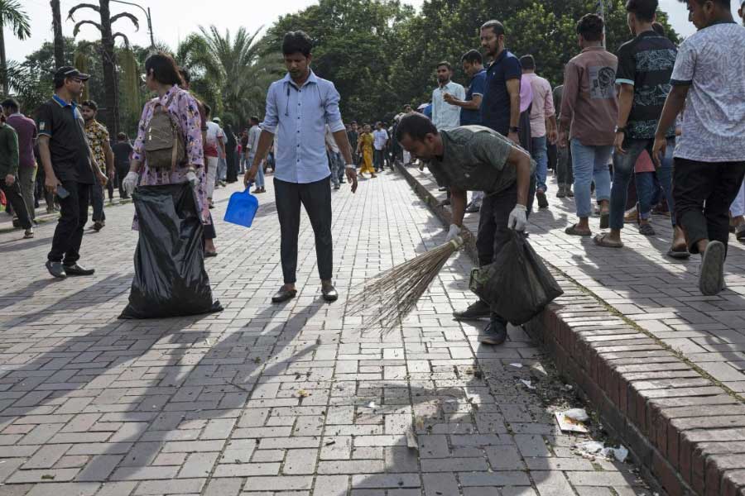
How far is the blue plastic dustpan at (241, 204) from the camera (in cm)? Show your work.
Edge pixels: (249, 186), (237, 225)
True size ≈ 32.9 cm
Size in the image = √((249 − 237)² + (225 − 186)²) = 41 px
Focal length ≈ 700 px
Distance from the camera = focal length × true size / size in the image = 700 × 32.9 / 41 = 561.7 cm
